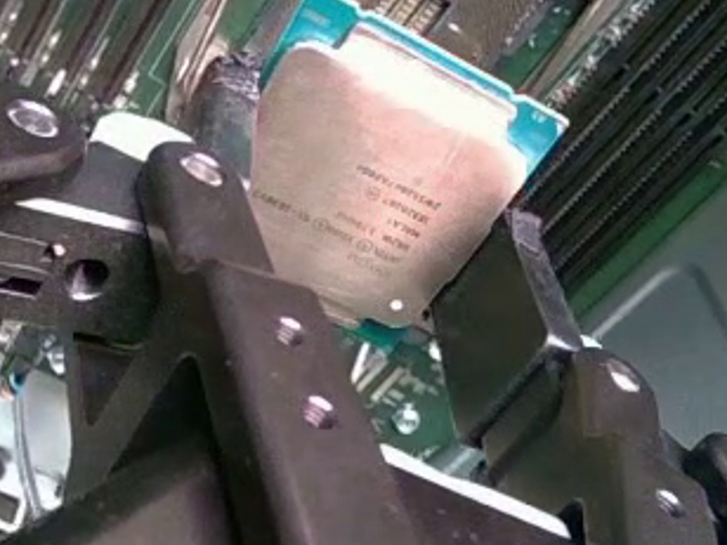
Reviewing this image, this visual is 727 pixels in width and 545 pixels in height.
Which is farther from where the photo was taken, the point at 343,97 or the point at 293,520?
the point at 343,97

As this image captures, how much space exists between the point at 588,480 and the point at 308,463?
0.042 meters

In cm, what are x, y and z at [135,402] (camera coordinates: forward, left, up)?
(9.3, 2.3, -1.3)

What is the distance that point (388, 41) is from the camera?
13.6 centimetres

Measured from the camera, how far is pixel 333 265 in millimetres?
153

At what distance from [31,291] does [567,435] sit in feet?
0.210

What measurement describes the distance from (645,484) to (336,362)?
36 mm

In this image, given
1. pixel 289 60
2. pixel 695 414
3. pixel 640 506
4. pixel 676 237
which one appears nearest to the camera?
pixel 640 506

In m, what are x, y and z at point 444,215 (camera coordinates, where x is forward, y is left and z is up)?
(0.148, -0.013, 0.009)

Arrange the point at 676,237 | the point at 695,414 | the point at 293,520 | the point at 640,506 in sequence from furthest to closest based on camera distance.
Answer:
1. the point at 676,237
2. the point at 695,414
3. the point at 640,506
4. the point at 293,520

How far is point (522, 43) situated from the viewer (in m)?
0.208

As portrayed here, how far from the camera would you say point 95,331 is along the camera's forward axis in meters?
0.107

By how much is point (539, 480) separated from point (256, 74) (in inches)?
2.80

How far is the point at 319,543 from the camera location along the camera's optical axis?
0.214 ft

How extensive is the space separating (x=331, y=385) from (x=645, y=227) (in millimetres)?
176

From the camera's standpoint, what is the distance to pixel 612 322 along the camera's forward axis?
251 mm

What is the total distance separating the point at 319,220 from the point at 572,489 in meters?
0.062

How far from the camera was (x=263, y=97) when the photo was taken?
0.136m

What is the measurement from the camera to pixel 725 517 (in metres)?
0.113

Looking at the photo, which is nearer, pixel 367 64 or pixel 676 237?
pixel 367 64

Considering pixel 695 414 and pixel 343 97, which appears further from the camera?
pixel 695 414

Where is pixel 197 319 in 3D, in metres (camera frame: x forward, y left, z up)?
(0.086, 0.016, -0.004)

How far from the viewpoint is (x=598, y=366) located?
0.123m
